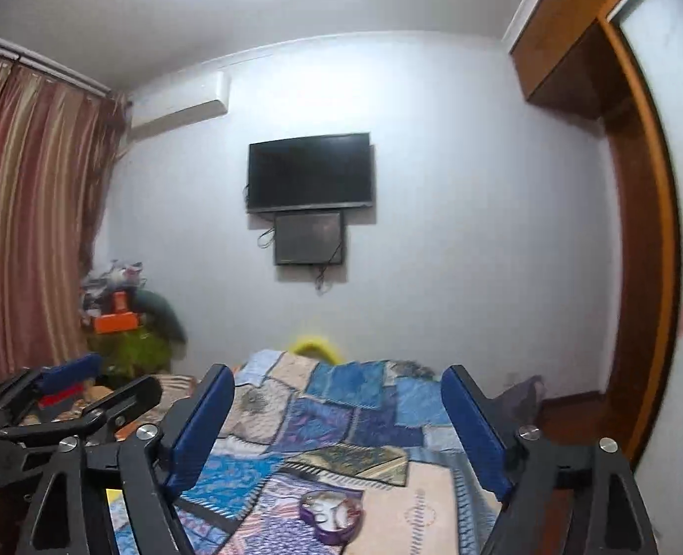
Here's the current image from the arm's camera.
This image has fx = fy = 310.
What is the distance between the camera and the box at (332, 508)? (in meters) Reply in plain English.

The box at (332, 508) sits about 0.38 m away.

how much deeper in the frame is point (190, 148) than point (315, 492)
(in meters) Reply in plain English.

Around 1.43 m deeper.

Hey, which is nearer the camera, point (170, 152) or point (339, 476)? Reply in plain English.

Point (339, 476) is closest.

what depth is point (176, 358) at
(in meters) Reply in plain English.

Depth: 1.91 m.

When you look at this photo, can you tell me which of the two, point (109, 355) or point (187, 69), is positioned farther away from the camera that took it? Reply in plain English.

Point (187, 69) is farther.

